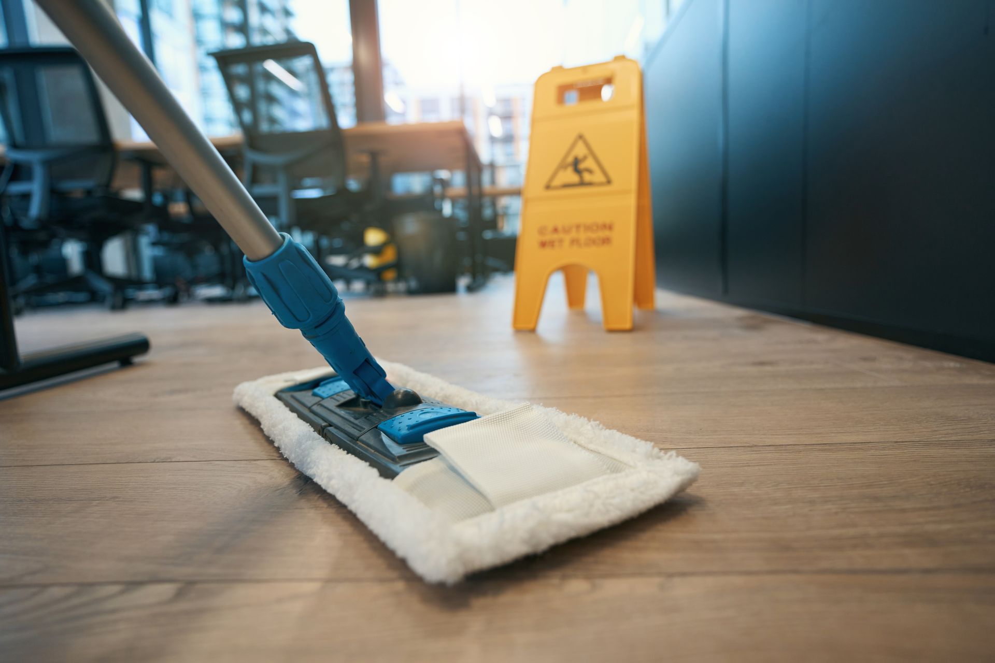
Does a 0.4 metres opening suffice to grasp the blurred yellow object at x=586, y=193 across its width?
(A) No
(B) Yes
B
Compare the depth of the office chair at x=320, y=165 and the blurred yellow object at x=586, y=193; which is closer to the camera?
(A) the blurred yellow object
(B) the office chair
A
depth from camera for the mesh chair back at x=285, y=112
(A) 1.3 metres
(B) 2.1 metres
B
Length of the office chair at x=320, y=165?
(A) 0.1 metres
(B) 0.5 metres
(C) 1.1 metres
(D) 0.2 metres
C
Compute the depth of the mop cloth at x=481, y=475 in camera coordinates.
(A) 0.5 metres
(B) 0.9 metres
A
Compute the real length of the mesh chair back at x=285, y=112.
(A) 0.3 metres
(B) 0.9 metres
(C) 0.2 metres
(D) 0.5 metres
D
